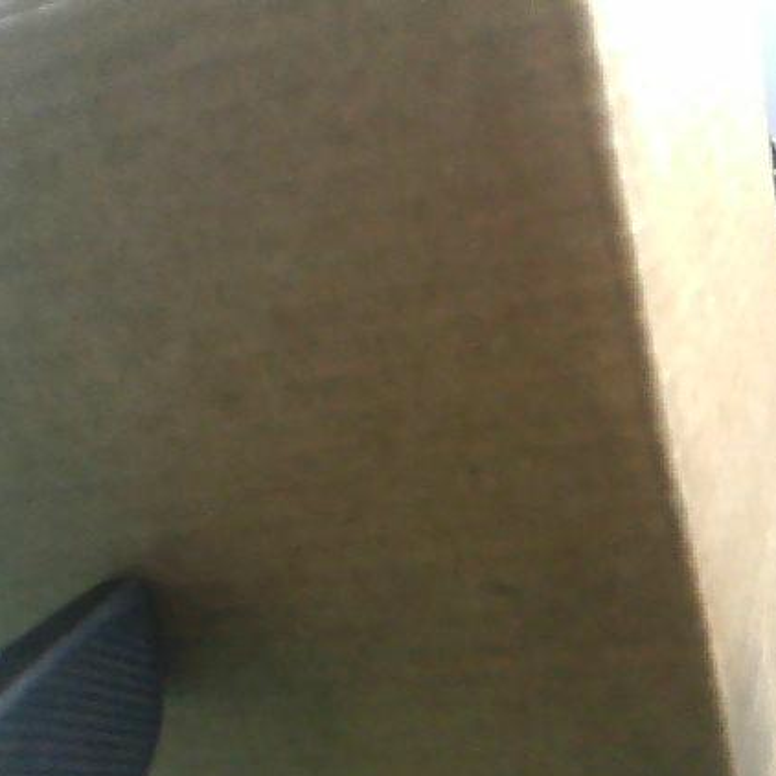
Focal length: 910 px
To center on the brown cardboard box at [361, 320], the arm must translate left.
